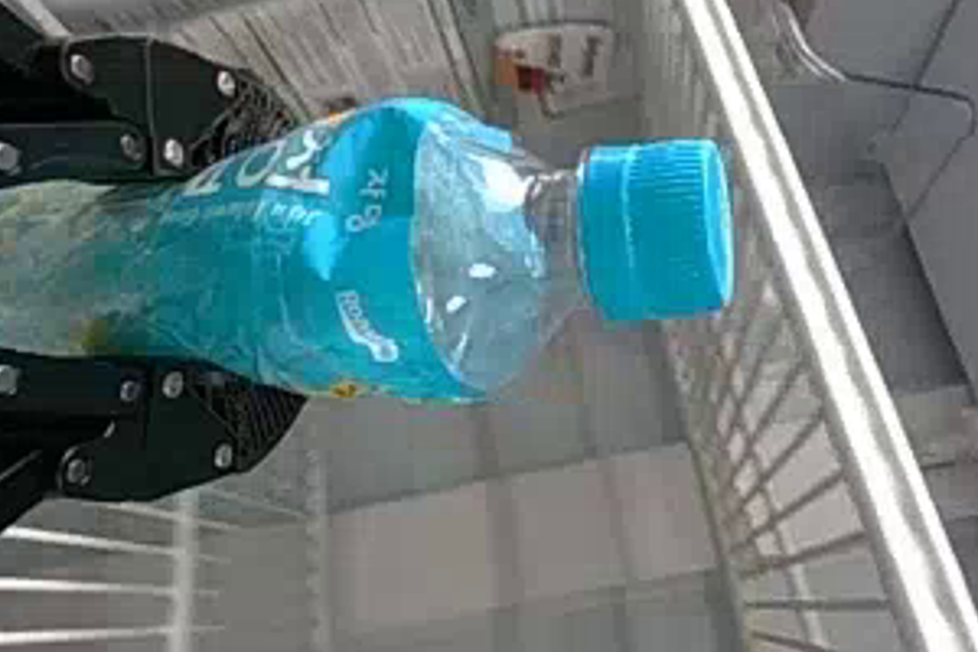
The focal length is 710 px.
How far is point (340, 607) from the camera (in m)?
0.493
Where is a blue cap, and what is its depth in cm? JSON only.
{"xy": [653, 197], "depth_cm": 11.4}
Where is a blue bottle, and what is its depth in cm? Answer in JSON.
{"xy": [373, 259], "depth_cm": 11.2}
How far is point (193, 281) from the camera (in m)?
0.124
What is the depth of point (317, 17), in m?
0.364
